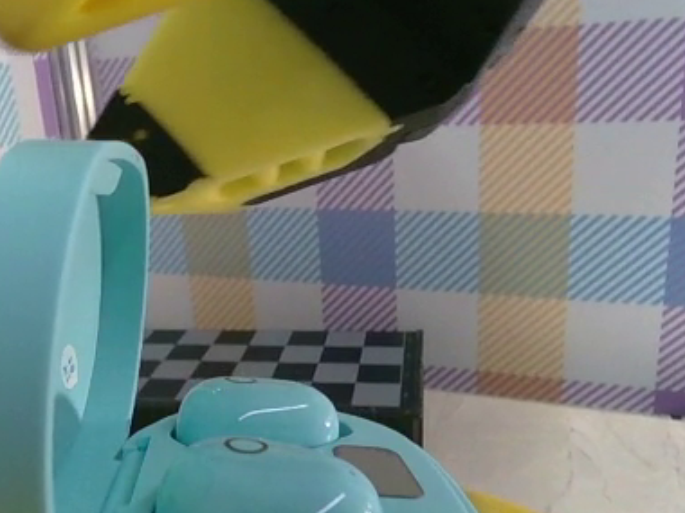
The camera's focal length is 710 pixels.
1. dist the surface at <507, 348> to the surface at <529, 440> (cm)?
Approximately 15.7 cm.
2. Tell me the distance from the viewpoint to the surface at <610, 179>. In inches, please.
27.0 in or so.
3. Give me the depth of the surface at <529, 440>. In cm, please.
Somewhere near 61.8 cm.
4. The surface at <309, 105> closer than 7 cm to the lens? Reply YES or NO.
NO
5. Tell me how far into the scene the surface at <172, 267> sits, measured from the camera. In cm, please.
87.4 cm, roughly.
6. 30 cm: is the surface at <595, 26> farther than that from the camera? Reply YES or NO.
YES
